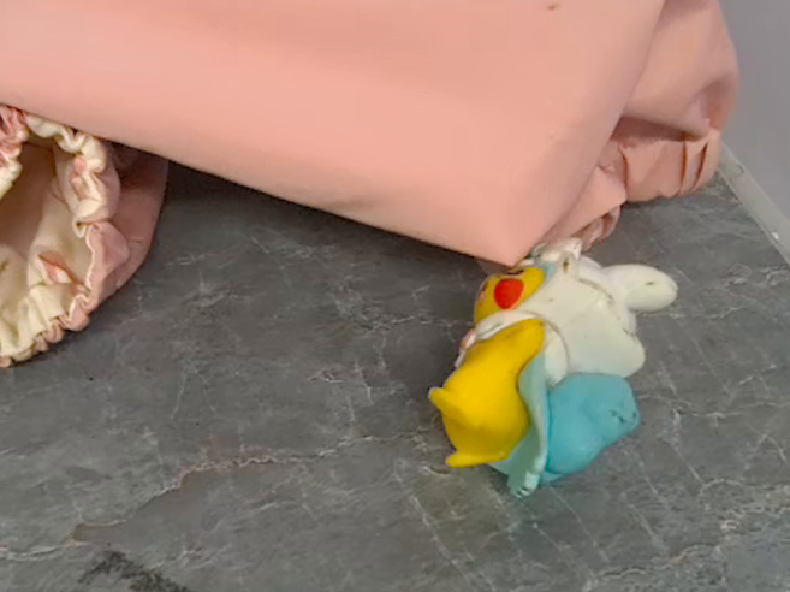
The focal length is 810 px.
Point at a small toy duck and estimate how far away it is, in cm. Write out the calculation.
Pixel: (536, 403)
Edges: (471, 332), (635, 402)
Size in pixels = sqrt((635 - 471)^2 + (402 - 332)^2) = 178 px
Actual size ≈ 4.3 cm
Distance = focal length * actual size / size in pixels = 810 * 4.3 / 178 = 19.6 cm
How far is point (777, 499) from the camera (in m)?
0.22
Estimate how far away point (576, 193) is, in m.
0.22
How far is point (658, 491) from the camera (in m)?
0.22
